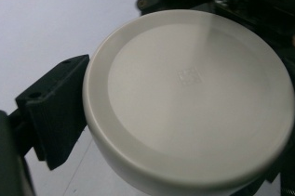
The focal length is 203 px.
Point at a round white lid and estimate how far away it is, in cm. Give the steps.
Pixel: (190, 102)
Edge pixels: (83, 103), (294, 103)
Apparent span = 294 − 83 = 211 px
Physical span ≈ 8.2 cm
Distance = focal length × physical span / apparent span = 203 × 8.2 / 211 = 7.9 cm
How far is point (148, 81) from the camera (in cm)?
8.3
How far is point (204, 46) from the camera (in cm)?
9.3
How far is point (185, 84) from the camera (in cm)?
8.3
